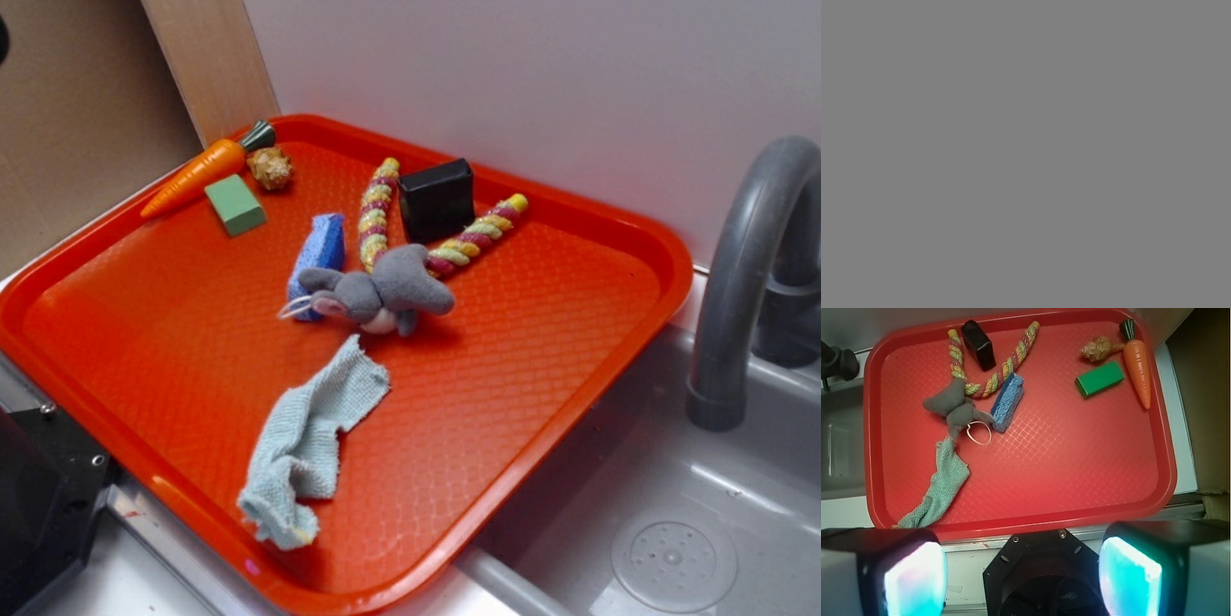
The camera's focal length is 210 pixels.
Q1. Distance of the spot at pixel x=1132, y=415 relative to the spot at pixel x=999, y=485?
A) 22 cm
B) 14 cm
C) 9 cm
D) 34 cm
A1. A

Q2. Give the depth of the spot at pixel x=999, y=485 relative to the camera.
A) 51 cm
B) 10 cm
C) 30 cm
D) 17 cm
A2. C

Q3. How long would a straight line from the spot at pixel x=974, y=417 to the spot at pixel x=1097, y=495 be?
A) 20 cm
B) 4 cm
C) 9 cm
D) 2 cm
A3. A

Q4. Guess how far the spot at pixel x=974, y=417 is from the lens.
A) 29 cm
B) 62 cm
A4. A

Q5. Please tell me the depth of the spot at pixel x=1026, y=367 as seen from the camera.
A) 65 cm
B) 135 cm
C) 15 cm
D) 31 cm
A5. D

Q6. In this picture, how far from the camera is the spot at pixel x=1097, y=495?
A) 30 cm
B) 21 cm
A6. A

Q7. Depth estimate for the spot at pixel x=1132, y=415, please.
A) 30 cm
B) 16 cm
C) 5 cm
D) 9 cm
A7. A

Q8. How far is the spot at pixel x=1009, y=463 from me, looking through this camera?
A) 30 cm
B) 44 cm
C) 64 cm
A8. A

